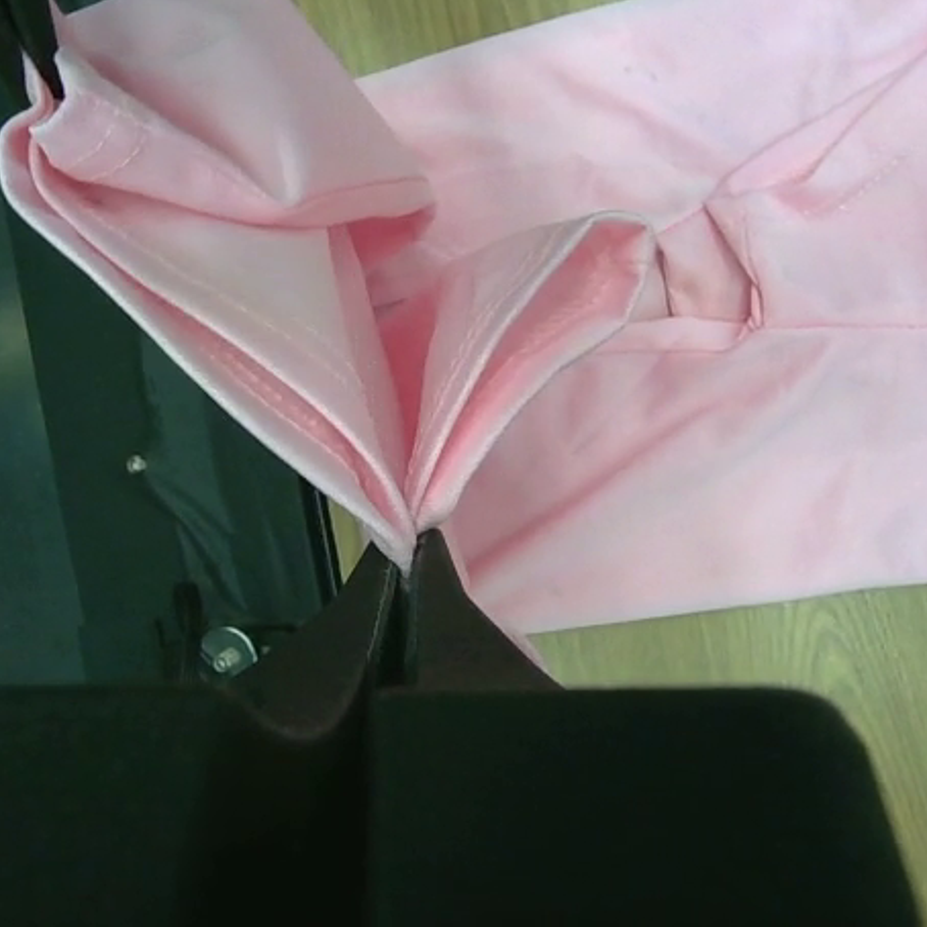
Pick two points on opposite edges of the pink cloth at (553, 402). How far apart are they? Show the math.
True size ≈ 23.4 cm
Edge pixels: (543, 25), (559, 625)
Size in pixels = √((559 - 543)² + (625 - 25)²) = 600 px
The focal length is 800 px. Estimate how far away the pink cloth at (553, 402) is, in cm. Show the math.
Distance = focal length · true size / size in pixels = 800 · 23.4 / 600 = 31.2 cm
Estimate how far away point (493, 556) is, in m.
0.33
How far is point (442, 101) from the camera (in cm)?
31.5
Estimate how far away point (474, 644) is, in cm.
9.1
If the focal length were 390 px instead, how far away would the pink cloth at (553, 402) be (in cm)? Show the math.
Distance = focal length · true size / size in pixels = 390 · 23.4 / 600 = 15.2 cm
